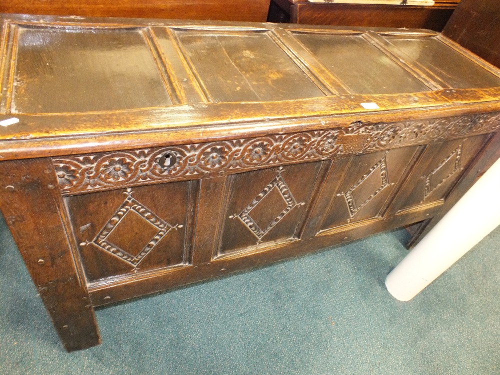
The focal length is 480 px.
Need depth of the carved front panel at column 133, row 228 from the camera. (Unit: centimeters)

about 98.3 centimeters

